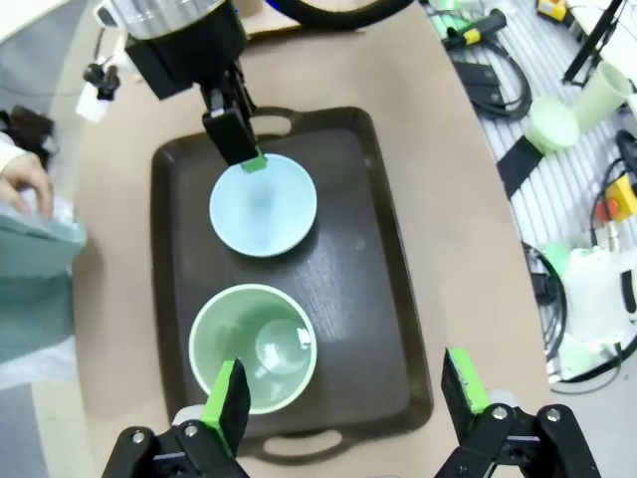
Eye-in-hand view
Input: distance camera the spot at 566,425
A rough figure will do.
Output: 7cm
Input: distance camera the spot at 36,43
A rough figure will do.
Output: 173cm
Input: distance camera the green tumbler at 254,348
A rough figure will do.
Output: 37cm
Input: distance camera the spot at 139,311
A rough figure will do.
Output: 40cm
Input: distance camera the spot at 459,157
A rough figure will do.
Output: 44cm
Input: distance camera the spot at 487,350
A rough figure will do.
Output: 38cm
